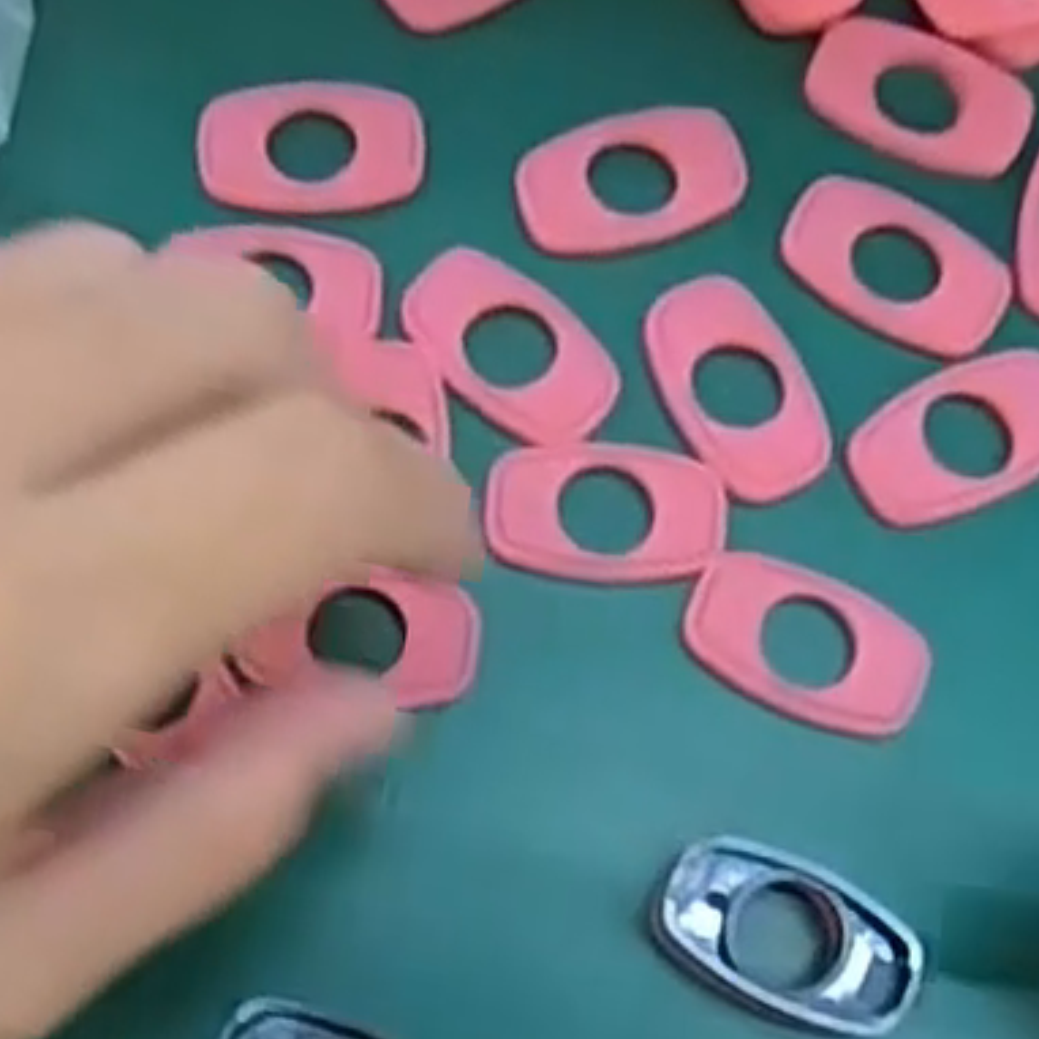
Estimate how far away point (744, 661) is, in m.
0.236
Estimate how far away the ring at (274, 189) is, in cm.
25.7
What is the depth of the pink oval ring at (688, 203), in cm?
25.4
